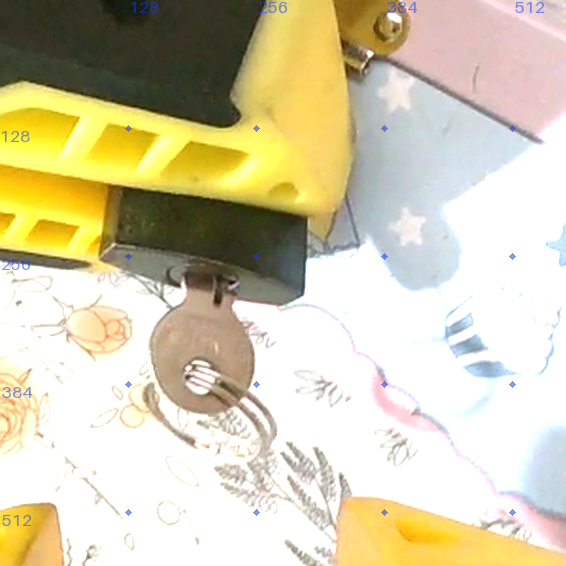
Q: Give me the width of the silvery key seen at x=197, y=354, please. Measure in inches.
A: 0.6 inches
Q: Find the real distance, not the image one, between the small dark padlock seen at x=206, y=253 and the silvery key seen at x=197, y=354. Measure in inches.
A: 0.6 inches
